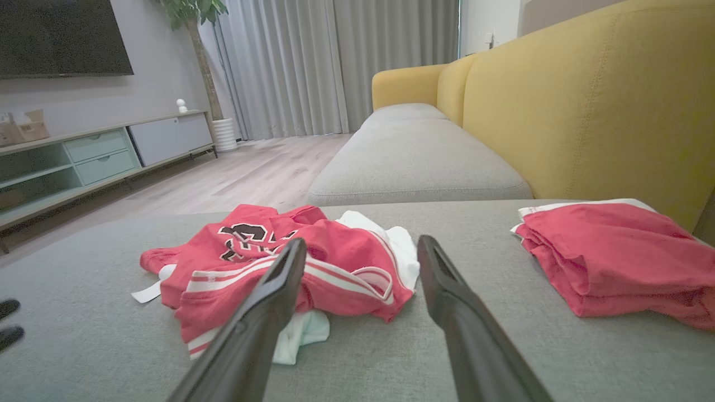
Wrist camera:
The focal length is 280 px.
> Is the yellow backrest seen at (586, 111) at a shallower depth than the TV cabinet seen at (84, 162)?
yes
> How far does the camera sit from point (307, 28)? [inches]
126.8 in
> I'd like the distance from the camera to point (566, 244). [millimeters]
252 mm
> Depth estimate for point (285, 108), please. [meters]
3.667 m
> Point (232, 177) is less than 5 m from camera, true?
yes
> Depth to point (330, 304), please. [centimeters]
21.5 cm
